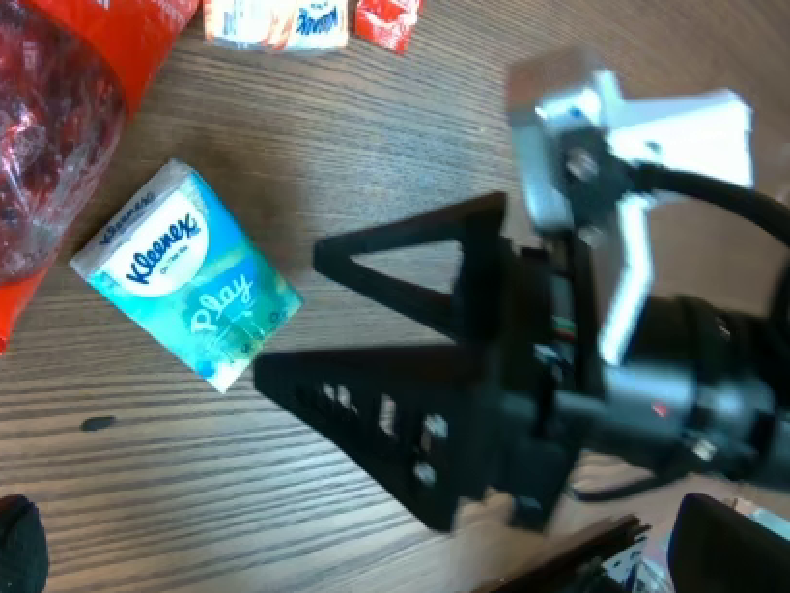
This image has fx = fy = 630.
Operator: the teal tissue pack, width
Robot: 1.9 inches
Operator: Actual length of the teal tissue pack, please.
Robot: 2.8 inches
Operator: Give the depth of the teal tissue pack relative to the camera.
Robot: 8.3 inches
